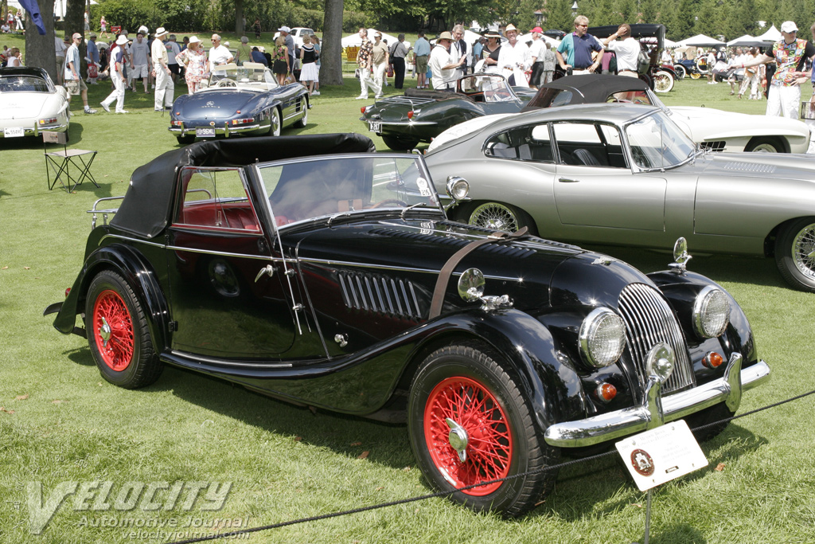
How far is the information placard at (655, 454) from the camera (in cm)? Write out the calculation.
Opposite edges: (627, 468), (696, 440)
Real size ≈ 28.6 cm
Apparent size = √((696 − 627)² + (468 − 440)²) = 74 px
Focal length ≈ 750 px
Depth = focal length × real size ÷ apparent size = 750 × 28.6 ÷ 74 = 289.9 cm
